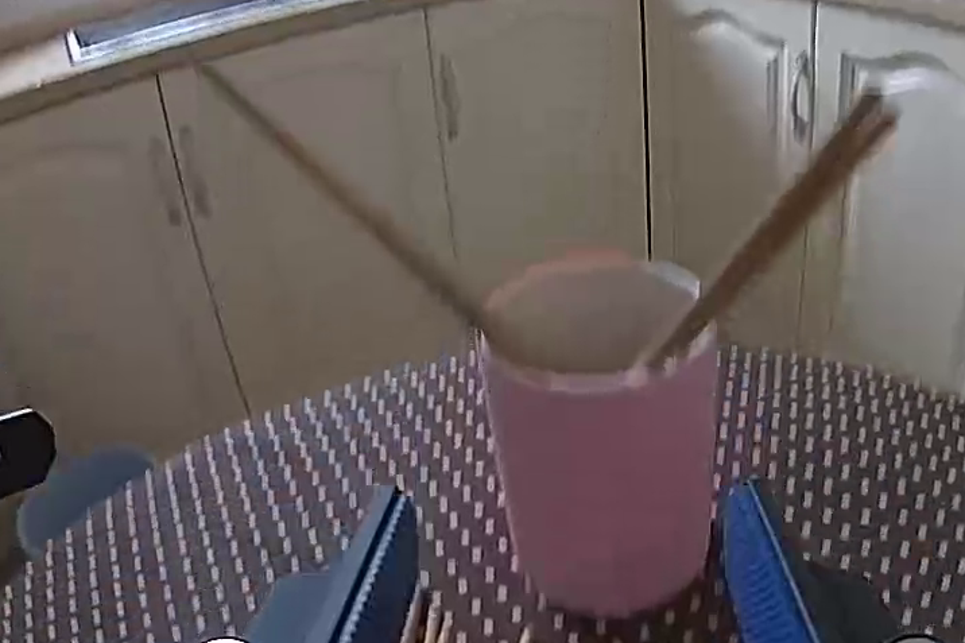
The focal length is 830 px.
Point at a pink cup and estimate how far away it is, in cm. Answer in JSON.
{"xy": [607, 449], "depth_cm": 25.6}
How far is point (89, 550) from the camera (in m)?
0.329
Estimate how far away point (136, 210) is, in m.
1.074
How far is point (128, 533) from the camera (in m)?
0.339
